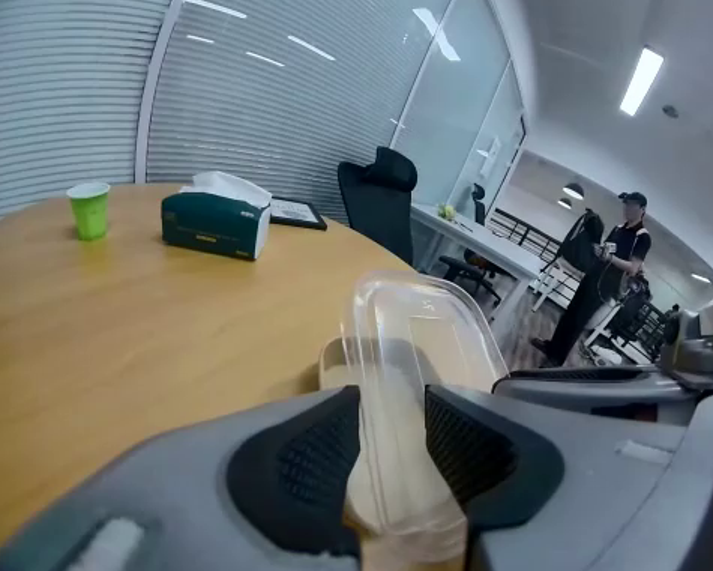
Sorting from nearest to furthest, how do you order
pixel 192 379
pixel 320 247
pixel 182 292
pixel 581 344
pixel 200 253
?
pixel 192 379 → pixel 182 292 → pixel 200 253 → pixel 320 247 → pixel 581 344

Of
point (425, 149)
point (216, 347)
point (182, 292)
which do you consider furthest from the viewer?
point (425, 149)

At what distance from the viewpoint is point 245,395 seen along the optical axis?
0.185 m

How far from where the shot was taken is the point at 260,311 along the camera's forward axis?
0.277 metres

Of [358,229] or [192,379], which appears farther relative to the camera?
[358,229]

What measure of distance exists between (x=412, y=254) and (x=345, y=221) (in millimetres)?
409

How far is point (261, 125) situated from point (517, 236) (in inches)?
159.85

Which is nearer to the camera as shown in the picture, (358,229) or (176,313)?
(176,313)

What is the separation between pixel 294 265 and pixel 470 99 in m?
1.914

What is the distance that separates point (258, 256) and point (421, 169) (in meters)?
1.431

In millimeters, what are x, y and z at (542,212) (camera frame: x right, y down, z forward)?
(3234, -1292, 3091)

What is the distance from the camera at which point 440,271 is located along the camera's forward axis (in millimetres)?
2641

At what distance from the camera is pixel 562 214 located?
2.896 meters

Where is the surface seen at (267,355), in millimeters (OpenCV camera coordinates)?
(-93, 72, 229)

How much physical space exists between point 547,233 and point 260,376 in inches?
181.98

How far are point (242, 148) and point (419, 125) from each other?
1.030 meters

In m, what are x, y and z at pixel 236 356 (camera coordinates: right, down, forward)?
(-0.122, 0.071, 0.215)

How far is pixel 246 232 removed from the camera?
329 millimetres

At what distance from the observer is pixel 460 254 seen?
9.006 ft

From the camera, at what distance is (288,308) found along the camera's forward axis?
0.297m

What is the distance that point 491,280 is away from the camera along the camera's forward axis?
8.684ft

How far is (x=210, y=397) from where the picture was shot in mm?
173
